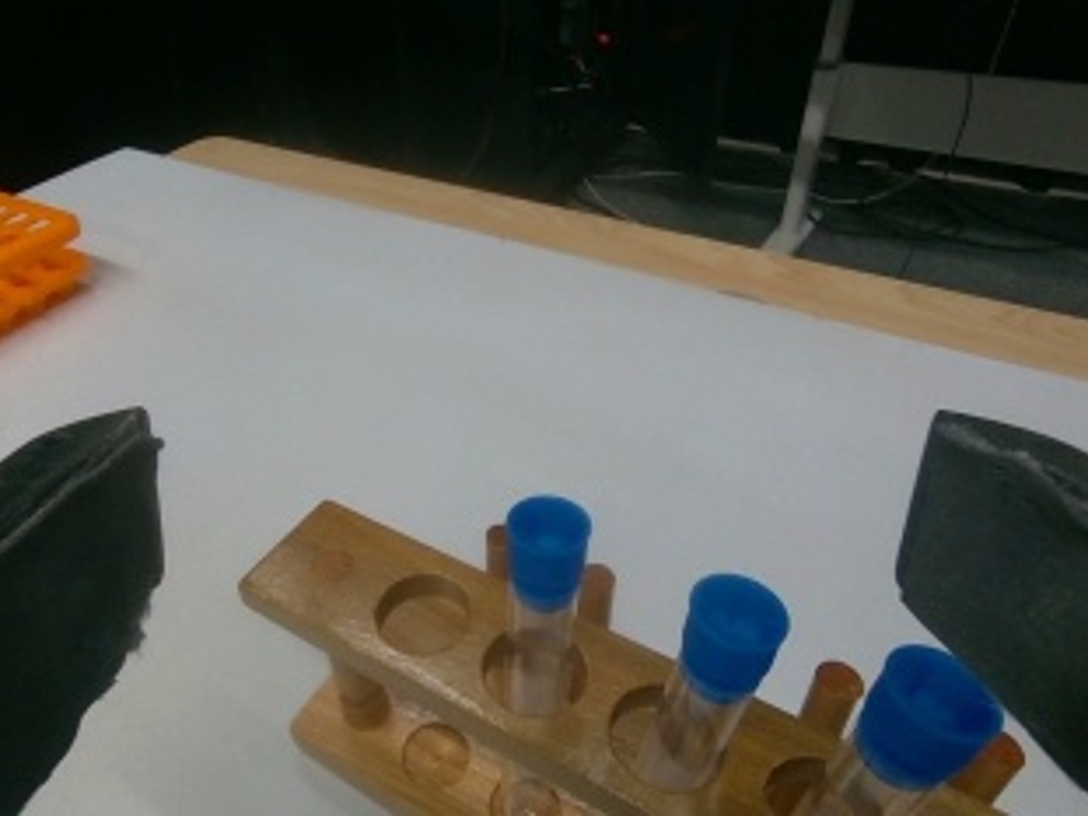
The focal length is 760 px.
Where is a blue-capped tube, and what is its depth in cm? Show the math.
Position in the image: (736, 625)
Endpoints: (672, 672), (748, 697)
Apparent size = sqrt((748 - 672)**2 + (697 - 672)**2) = 80 px
True size ~ 1.3 cm
Distance = focal length * true size / apparent size = 760 * 1.3 / 80 = 12.3 cm
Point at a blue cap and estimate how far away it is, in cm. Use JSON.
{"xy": [932, 716], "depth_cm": 11.3}
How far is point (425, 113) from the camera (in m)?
1.629
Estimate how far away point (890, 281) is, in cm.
47.2
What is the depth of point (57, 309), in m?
0.471
